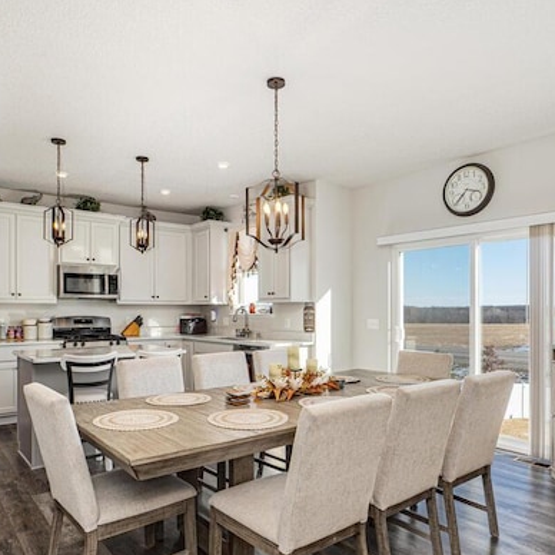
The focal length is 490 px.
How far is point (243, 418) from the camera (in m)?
2.25
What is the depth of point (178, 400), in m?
2.70
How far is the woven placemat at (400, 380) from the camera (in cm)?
330.1
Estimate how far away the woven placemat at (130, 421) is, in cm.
223.8
